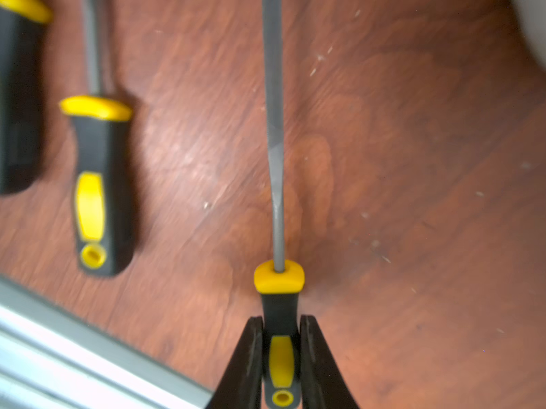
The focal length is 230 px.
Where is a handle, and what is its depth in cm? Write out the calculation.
Pixel: (103, 212)
Edges: (95, 96), (114, 275)
Span in pixels = √((114 - 95)² + (275 - 96)²) = 180 px
Actual span ≈ 6.0 cm
Depth = focal length · actual span / span in pixels = 230 · 6.0 / 180 = 7.7 cm
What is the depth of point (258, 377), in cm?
7.0
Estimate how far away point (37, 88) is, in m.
0.077
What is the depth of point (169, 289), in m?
0.106
